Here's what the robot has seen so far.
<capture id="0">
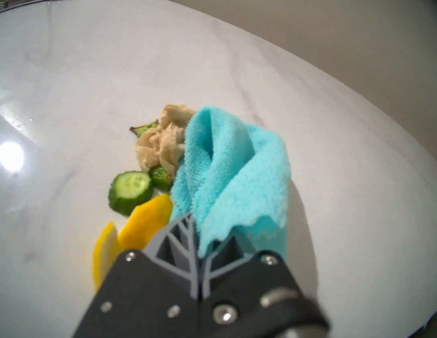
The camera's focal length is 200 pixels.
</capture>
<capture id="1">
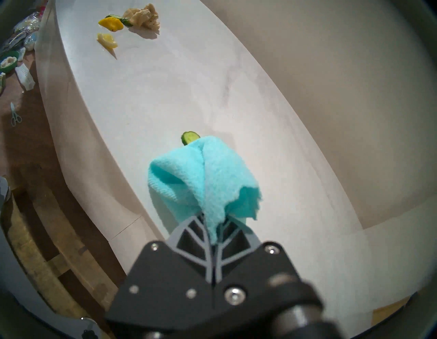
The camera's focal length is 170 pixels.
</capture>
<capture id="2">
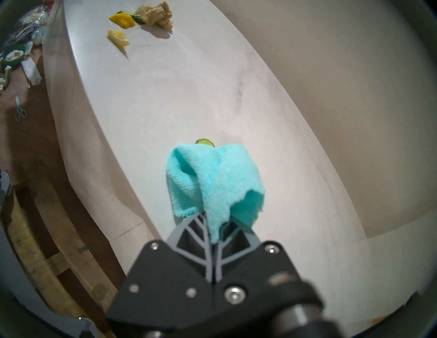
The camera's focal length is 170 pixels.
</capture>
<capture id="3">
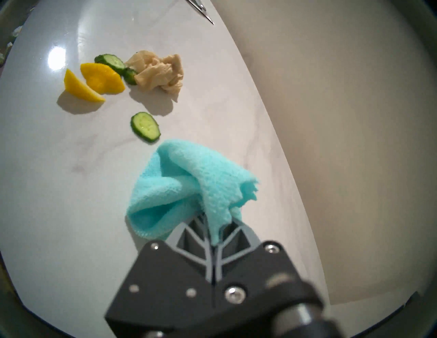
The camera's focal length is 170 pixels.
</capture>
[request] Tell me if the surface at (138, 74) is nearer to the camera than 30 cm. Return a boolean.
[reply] true
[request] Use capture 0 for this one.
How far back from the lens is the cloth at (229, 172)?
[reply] The cloth at (229, 172) appears at a camera distance of 10.4 cm.
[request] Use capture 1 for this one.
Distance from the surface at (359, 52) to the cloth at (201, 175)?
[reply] The cloth at (201, 175) and the surface at (359, 52) are 106.5 cm apart.
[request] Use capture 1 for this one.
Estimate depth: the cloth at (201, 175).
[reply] The cloth at (201, 175) has a depth from the camera of 11.1 cm.
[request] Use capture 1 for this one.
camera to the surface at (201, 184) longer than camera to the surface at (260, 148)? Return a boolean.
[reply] false
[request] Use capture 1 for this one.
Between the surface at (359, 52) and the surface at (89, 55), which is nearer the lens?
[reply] Between the surface at (89, 55) and the surface at (359, 52), the lens is nearest to the surface at (89, 55).
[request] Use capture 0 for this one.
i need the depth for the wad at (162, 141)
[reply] The camera sees the wad at (162, 141) at a depth of 12.5 cm.
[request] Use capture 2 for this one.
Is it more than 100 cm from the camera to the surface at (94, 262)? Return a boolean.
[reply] false
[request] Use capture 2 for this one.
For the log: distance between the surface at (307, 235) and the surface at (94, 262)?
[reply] The direct distance between the surface at (307, 235) and the surface at (94, 262) works out to 78.6 cm.
